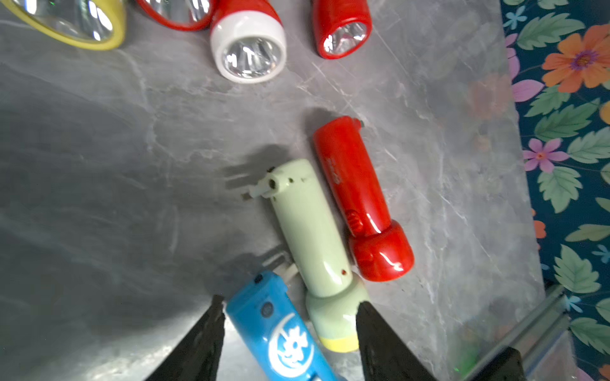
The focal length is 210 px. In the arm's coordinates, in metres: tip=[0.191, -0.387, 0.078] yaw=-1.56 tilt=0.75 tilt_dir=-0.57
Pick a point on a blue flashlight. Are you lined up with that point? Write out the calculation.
Blue flashlight: pixel (267, 322)
Where the gripper would land if lowered vertically: (267, 289)
Error right in the image ≈ 0.000 m
Error up in the image ≈ -0.017 m
Image right, in the arm's axes = (cos(yaw), sin(yaw)) = (cos(-1.56), sin(-1.56)) = (0.011, -1.000)
Image up, in the arm's axes = (-sin(yaw), cos(yaw)) = (1.000, 0.011)
Move = error right × image right + error up × image up = 0.000 × (0.011, -1.000) + (-0.017) × (1.000, 0.011) = (-0.017, 0.000) m
Target = tip + move = (0.191, -0.387) + (-0.017, 0.000) = (0.174, -0.387) m
Distance to move = √((-0.017)² + 0.000²) = 0.017 m
Lined up (within 0.02 m)? 0.017 < 0.02, so yes
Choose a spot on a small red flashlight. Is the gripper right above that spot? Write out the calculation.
Small red flashlight: pixel (183, 15)
Where the gripper would land if lowered vertically: (267, 289)
Error right in the image ≈ -0.054 m
Error up in the image ≈ 0.159 m
Image right, in the arm's axes = (cos(yaw), sin(yaw)) = (cos(-1.56), sin(-1.56)) = (0.011, -1.000)
Image up, in the arm's axes = (-sin(yaw), cos(yaw)) = (1.000, 0.011)
Move = error right × image right + error up × image up = -0.054 × (0.011, -1.000) + 0.159 × (1.000, 0.011) = (0.158, 0.056) m
Target = tip + move = (0.191, -0.387) + (0.158, 0.056) = (0.349, -0.331) m
Distance to move = √(0.158² + 0.056²) = 0.168 m
Lined up (within 0.02 m)? 0.168 ≥ 0.02, so no
